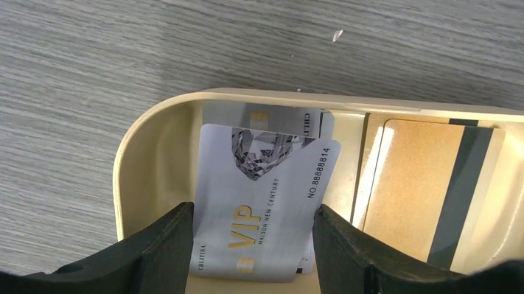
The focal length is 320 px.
1. Which direction, right or left, would a camera pan that heads toward the gold card located at (x=413, y=191)? Return JSON.
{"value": "right"}
2. If the silver VIP credit card located at (x=267, y=205) is nudged a bit to the left in the camera view, does the horizontal gap between it and the gold card located at (x=413, y=191) shrink? Return JSON.
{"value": "no"}
